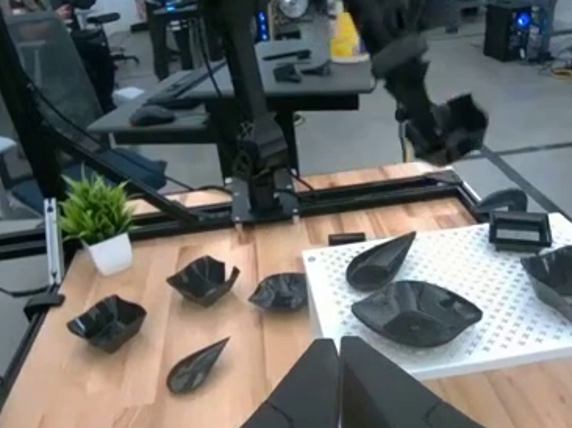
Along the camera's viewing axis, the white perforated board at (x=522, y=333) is 0.45 meters out.
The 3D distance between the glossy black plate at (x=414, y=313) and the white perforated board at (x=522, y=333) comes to 0.10 meters.
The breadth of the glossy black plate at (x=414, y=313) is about 0.09 meters.
